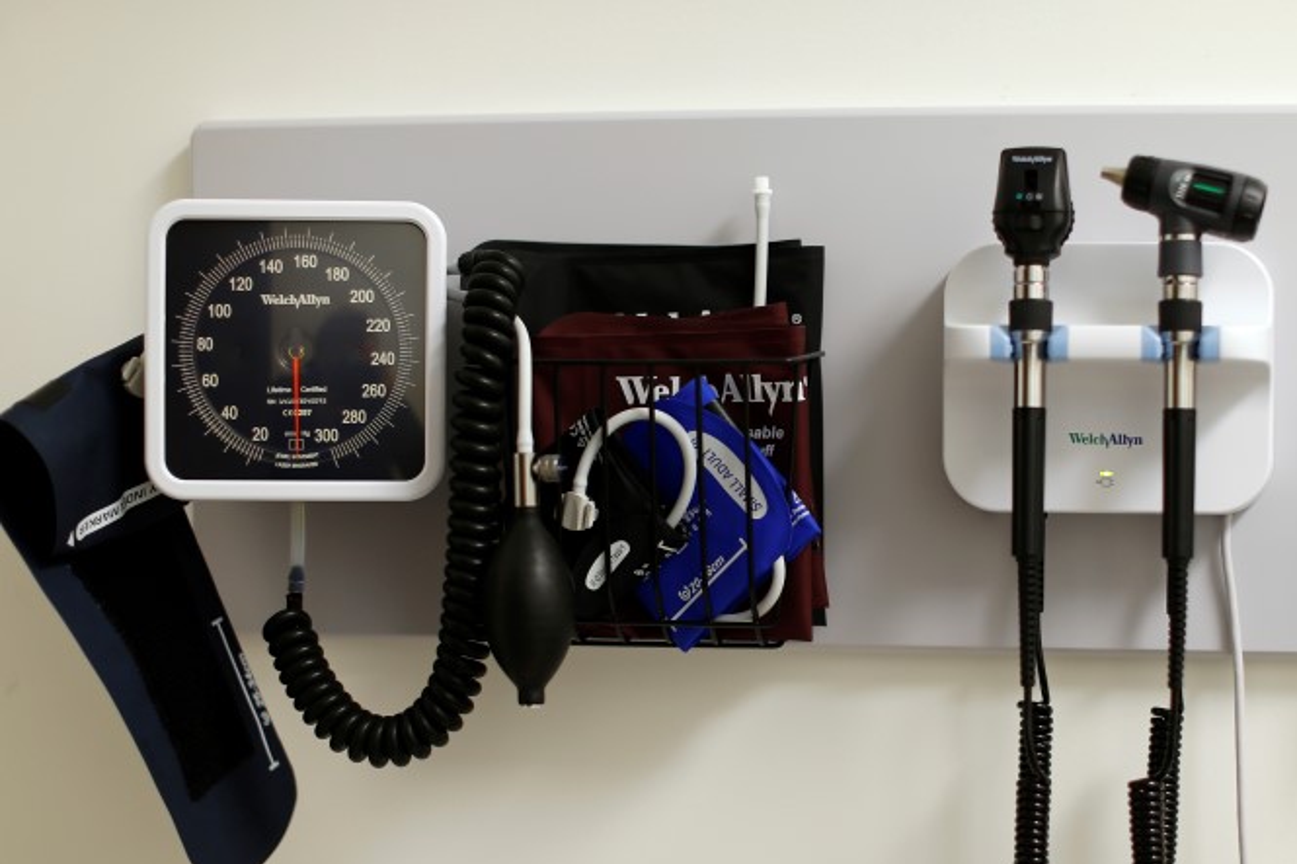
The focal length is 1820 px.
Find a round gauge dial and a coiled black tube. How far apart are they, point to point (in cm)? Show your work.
Round gauge dial: pixel (295, 350), depth ≈ 100.8 cm
Coiled black tube: pixel (459, 550), depth ≈ 99.3 cm
Difference across the image ≈ 14.5 cm
Depth difference = 100.8 - 99.3 = 1.5 cm
Total distance = √(difference across the image² + depth difference²) = √(14.5² + 1.5²) = 14.6 cm
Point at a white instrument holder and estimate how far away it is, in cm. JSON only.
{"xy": [1106, 381], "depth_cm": 102.8}
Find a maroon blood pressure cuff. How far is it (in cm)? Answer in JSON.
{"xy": [736, 379], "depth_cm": 102.3}
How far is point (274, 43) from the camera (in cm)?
110.9
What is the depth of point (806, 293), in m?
1.045
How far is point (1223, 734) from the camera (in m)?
1.072
